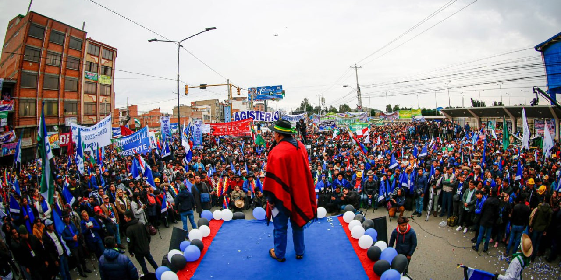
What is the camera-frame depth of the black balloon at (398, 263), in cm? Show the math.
Edges: (404, 255), (397, 270)
Actual size across the line of sight ≈ 25.8 cm
Apparent size = √((404 − 397)² + (270 − 255)²) = 17 px
Focal length ≈ 290 px
Depth = focal length × actual size / apparent size = 290 × 25.8 / 17 = 440.1 cm
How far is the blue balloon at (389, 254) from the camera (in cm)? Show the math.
Edges: (382, 251), (396, 255)
Actual size across the line of sight ≈ 24.3 cm
Apparent size = √((396 − 382)² + (255 − 251)²) = 15 px
Depth = focal length × actual size / apparent size = 290 × 24.3 / 15 = 469.8 cm
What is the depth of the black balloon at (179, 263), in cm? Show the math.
Edges: (176, 253), (176, 271)
Actual size across the line of sight ≈ 27.7 cm
Apparent size = 271 − 253 = 18 px
Depth = focal length × actual size / apparent size = 290 × 27.7 / 18 = 446.3 cm
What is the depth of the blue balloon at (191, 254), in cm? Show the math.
Edges: (183, 253), (200, 253)
Actual size across the line of sight ≈ 28.8 cm
Apparent size = 200 − 183 = 17 px
Depth = focal length × actual size / apparent size = 290 × 28.8 / 17 = 491.3 cm
